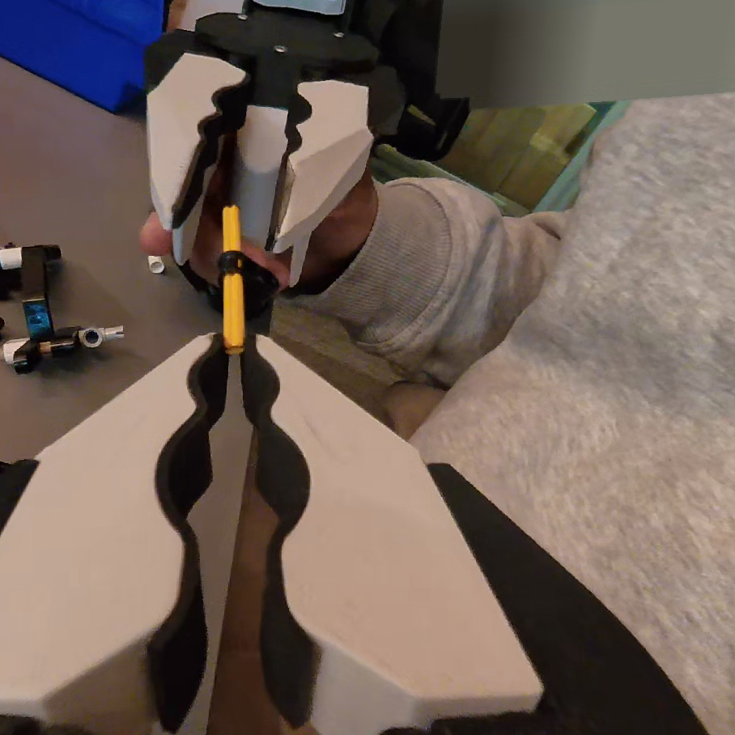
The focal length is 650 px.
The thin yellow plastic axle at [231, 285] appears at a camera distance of 14.8 cm.
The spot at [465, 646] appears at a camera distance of 7.1 cm.
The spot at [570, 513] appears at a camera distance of 22.8 cm.
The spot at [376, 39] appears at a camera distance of 236.4 cm.
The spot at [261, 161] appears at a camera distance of 24.4 cm.
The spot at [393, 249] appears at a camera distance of 36.4 cm.
